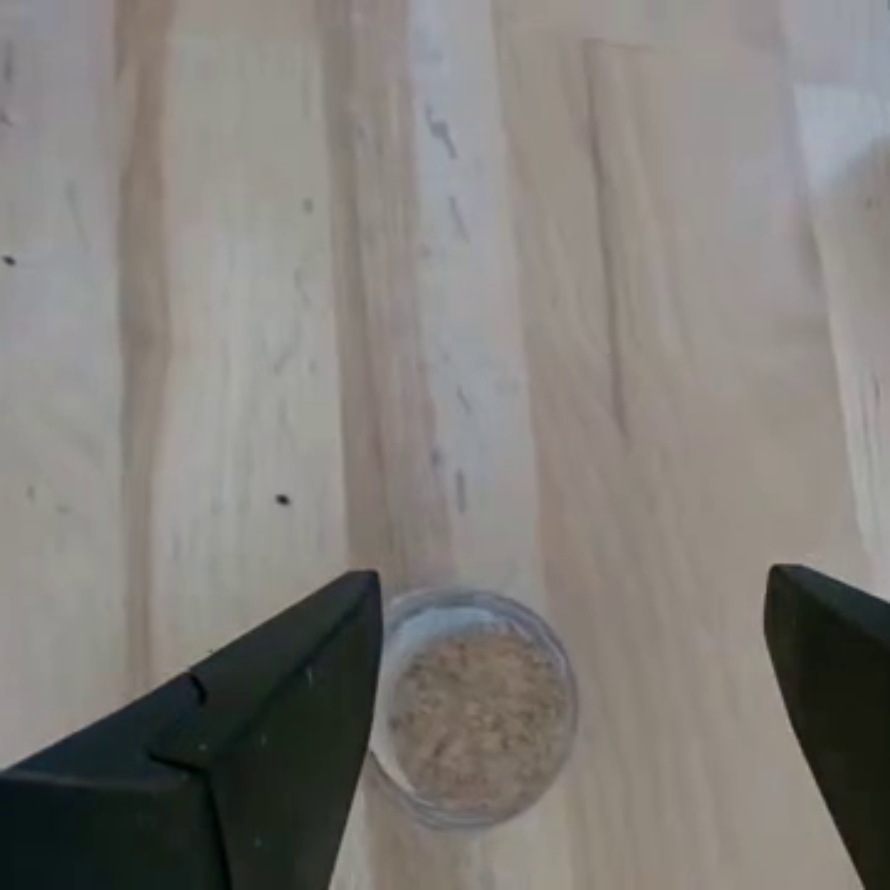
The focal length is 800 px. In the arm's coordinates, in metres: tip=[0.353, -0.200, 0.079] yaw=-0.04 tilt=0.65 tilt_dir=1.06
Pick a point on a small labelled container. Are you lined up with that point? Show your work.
Small labelled container: at (475, 703)
Going straight down, the gripper lands at: (505, 599)
Offset right in the image: about -0.004 m
Offset up in the image: about -0.017 m
Image right, in the arm's axes = (cos(yaw), sin(yaw)) = (cos(-0.04), sin(-0.04)) = (0.999, -0.040)
Image up, in the arm's axes = (-sin(yaw), cos(yaw)) = (0.040, 0.999)
Move = offset right * image right + offset up * image up = -0.004 * (0.999, -0.040) + (-0.017) * (0.040, 0.999) = (-0.005, -0.017) m
Target = tip + move = (0.353, -0.200) + (-0.005, -0.017) = (0.348, -0.217) m
Distance to move = sqrt((-0.005)^2 + (-0.017)^2) = 0.018 m
Lined up (within 0.02 m)? 0.018 < 0.02, so yes
